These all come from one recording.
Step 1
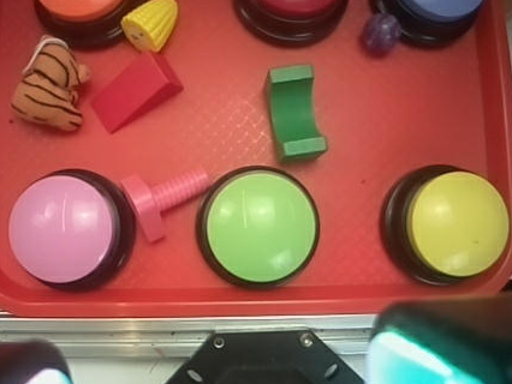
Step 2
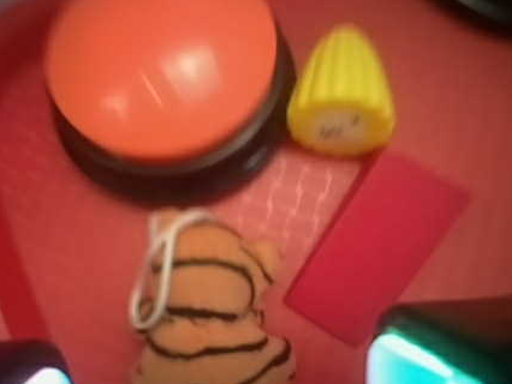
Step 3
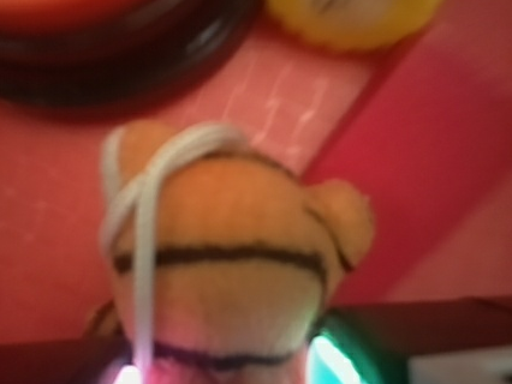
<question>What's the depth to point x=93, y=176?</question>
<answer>approximately 9.3 centimetres</answer>
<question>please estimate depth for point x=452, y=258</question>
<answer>approximately 9.5 centimetres</answer>
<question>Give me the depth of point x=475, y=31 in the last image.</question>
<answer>approximately 10.0 centimetres</answer>
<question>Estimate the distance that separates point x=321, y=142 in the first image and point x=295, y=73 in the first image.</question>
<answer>approximately 4.9 centimetres</answer>
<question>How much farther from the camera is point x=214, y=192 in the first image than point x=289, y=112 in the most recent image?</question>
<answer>17.8 centimetres</answer>
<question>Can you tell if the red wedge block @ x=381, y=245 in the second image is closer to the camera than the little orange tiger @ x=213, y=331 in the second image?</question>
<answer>no</answer>
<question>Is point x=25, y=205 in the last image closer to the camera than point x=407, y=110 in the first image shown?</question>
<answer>yes</answer>
